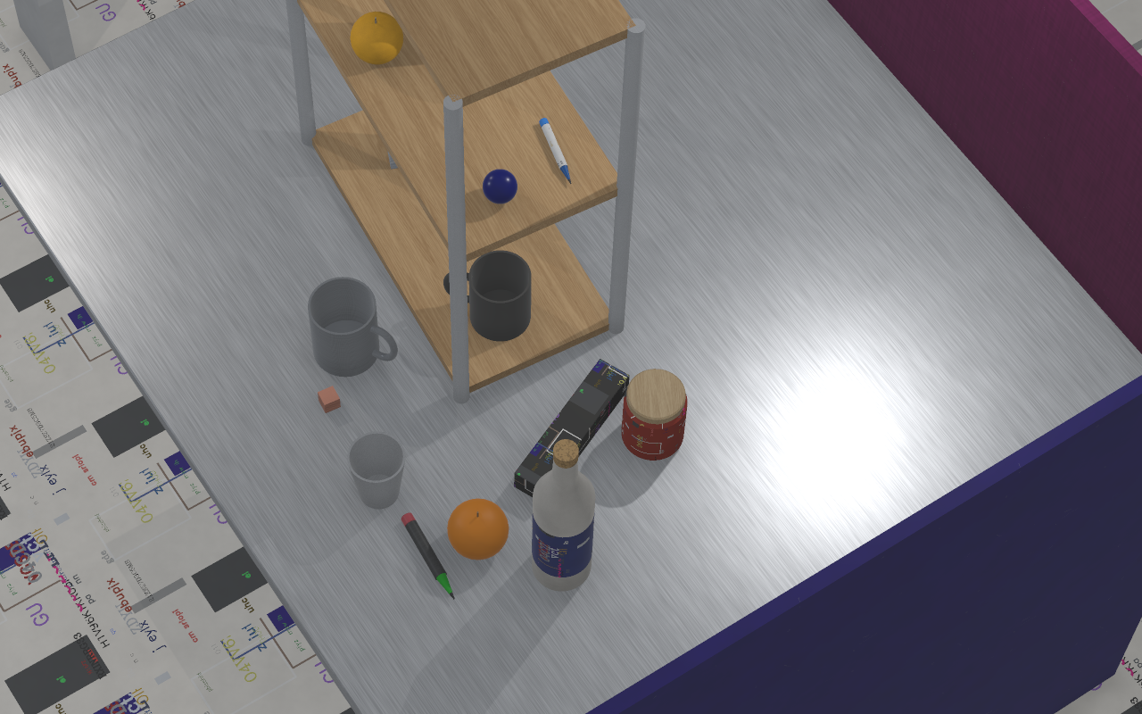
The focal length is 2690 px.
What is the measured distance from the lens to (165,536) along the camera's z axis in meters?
4.294

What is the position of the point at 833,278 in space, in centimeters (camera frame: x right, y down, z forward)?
(35.6, -10.6, 364.8)

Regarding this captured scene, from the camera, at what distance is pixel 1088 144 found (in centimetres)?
345.1

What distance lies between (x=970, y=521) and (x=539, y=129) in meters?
0.721

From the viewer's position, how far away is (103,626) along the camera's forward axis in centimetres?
421.2

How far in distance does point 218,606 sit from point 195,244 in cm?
79.6

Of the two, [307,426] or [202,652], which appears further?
[202,652]

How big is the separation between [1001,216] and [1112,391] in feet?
0.996

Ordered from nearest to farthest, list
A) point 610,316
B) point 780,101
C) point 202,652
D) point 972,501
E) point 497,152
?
point 972,501
point 497,152
point 610,316
point 780,101
point 202,652

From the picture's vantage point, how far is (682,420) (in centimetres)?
344.4

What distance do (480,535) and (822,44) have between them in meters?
0.955

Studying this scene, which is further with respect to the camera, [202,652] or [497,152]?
[202,652]

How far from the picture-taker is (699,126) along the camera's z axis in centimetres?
377.3

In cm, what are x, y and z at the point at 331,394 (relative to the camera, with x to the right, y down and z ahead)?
(-31.3, 5.0, 351.4)

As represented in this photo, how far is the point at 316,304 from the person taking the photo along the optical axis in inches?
138.59

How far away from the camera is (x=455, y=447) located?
137.90 inches

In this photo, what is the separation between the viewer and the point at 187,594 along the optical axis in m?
4.243
